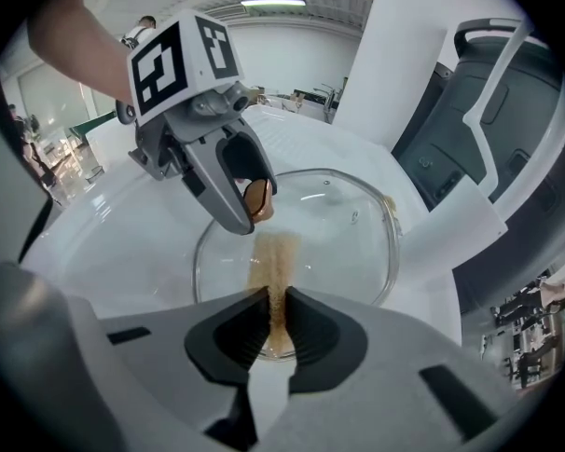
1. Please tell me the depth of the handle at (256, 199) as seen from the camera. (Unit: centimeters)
~15.0 centimeters
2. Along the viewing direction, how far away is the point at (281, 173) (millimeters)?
~304 millimeters
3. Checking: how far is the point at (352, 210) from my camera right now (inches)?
~9.1 inches
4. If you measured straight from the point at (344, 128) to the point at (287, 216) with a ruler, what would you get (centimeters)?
~40.9 centimeters
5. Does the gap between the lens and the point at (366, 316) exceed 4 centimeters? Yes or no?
yes
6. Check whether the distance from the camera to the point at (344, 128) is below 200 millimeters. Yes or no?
no
